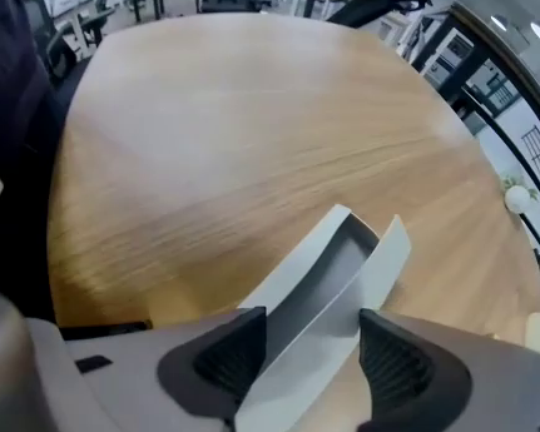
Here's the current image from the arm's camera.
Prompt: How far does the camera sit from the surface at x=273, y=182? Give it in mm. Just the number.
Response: 176

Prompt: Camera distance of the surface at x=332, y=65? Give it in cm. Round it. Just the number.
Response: 29

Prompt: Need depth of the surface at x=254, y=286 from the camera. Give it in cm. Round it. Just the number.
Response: 14

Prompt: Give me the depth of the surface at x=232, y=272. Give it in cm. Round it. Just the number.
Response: 14

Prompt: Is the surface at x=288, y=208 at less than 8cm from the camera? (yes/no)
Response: no

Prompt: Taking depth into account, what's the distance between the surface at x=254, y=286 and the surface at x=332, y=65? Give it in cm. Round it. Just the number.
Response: 39

